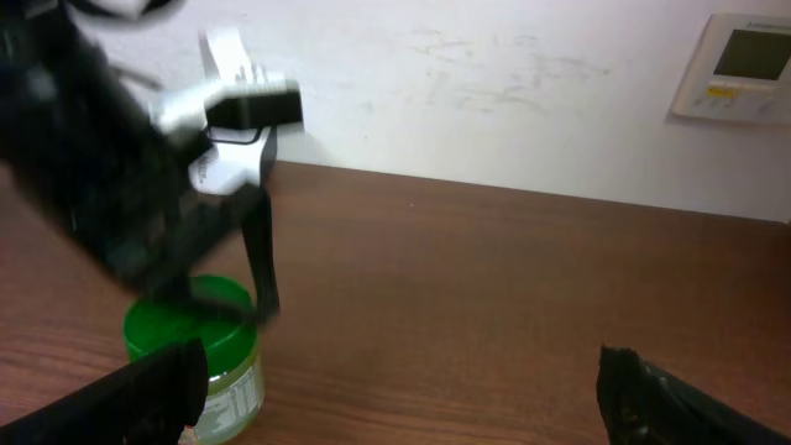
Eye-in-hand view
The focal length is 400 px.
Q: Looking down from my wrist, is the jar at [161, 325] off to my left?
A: yes
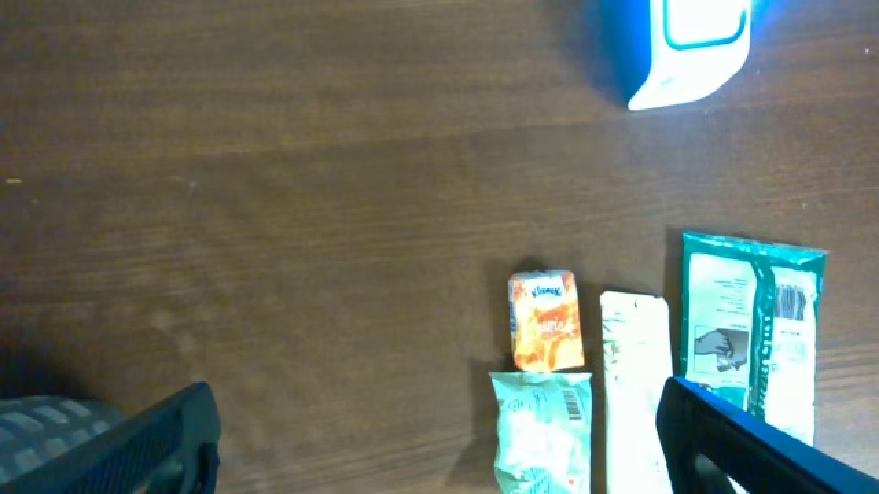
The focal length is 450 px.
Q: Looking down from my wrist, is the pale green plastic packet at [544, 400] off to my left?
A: no
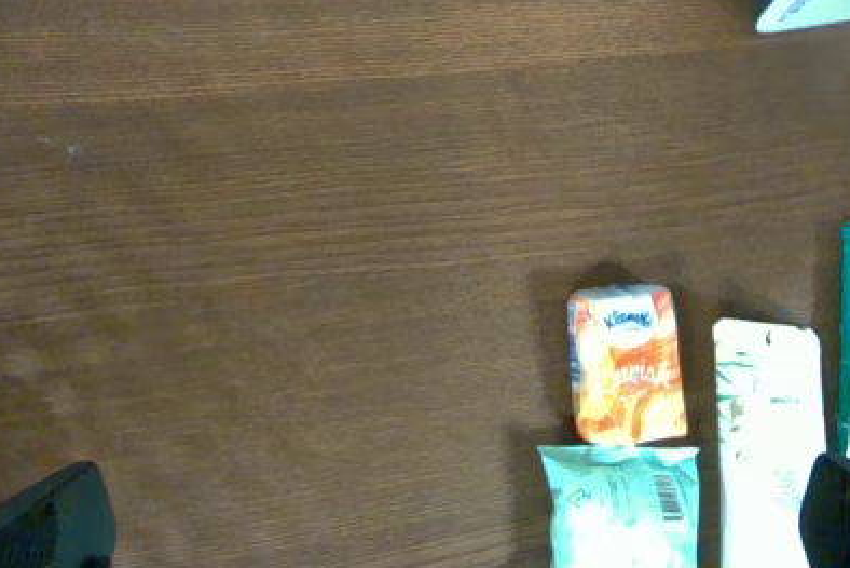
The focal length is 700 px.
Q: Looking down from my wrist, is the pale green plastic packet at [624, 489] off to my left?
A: no
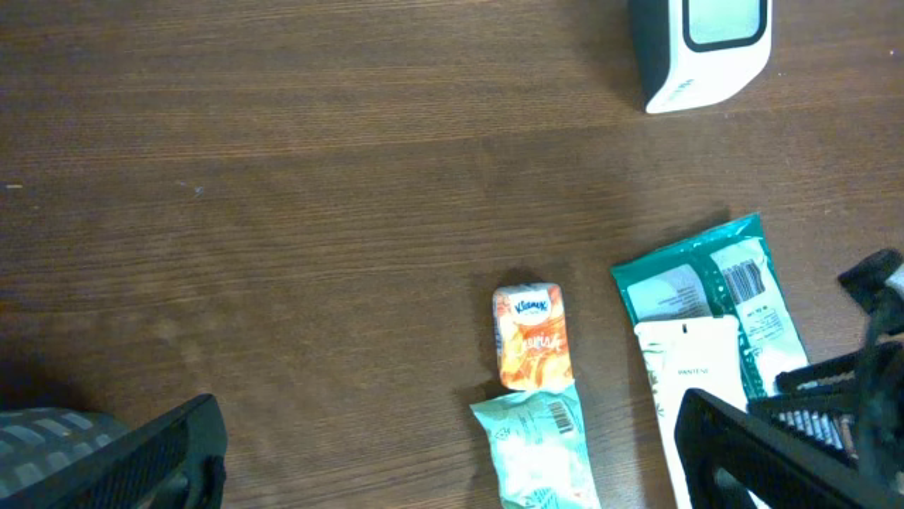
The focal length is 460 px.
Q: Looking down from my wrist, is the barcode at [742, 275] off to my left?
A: no
